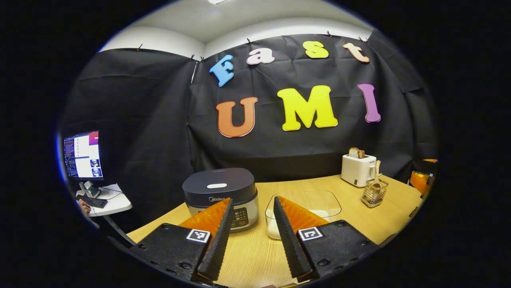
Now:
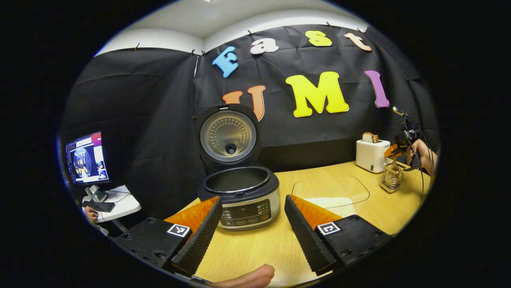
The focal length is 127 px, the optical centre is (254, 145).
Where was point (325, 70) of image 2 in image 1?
[317, 83]
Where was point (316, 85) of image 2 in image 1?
[306, 99]
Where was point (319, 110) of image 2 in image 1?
[307, 124]
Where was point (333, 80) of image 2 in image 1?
[325, 94]
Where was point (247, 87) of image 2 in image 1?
[240, 98]
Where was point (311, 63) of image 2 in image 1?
[304, 76]
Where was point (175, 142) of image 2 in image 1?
[168, 147]
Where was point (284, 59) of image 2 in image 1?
[279, 71]
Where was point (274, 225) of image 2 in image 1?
[252, 230]
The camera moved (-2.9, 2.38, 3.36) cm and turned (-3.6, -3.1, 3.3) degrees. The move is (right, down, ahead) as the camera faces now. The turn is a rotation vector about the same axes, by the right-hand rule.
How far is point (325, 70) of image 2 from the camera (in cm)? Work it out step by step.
Match in image 1: (317, 83)
Lens distortion: too large to triangulate
Depth ≈ 52.6 cm
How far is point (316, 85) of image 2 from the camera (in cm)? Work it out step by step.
Match in image 1: (306, 99)
Lens distortion: too large to triangulate
Depth ≈ 57.4 cm
